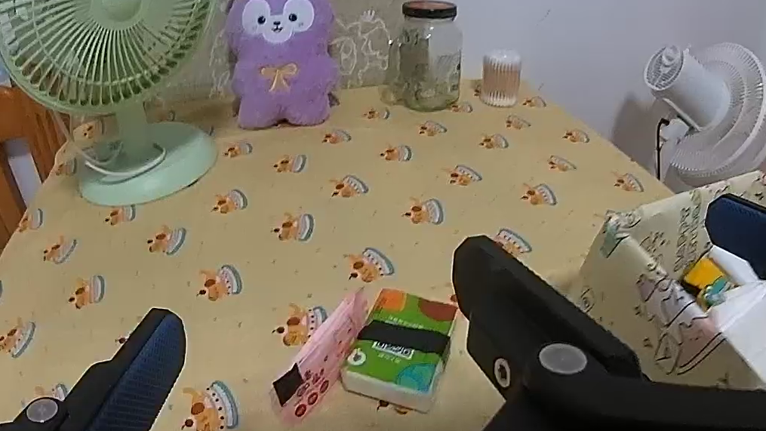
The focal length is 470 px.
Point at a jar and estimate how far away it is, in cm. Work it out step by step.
Location: (425, 56)
Edge pixels: (391, 54), (460, 56)
Apparent size = √((460 - 391)² + (56 - 54)²) = 69 px
Physical size ≈ 9.2 cm
Distance from the camera = focal length × physical size / apparent size = 470 × 9.2 / 69 = 62.7 cm
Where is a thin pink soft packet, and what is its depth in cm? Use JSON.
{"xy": [299, 389], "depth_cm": 23.6}
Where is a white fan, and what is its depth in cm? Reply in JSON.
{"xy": [718, 90], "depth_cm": 63.5}
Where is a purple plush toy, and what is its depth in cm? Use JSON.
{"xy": [278, 22], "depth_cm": 54.2}
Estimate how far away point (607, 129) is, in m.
0.86
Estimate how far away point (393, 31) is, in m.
0.67
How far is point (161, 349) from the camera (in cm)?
9.9
